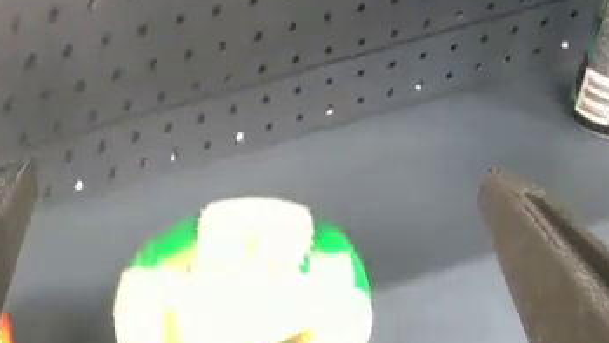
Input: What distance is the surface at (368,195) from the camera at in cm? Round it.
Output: 40
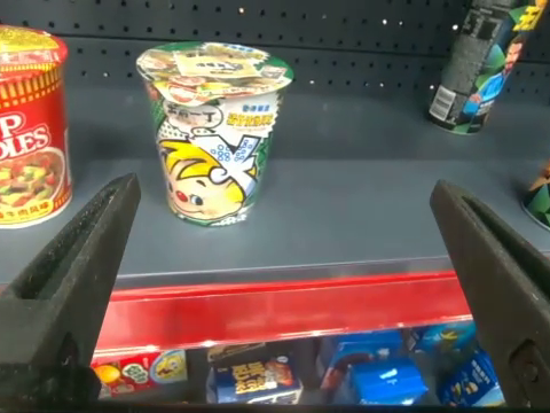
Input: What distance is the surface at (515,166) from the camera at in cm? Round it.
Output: 41
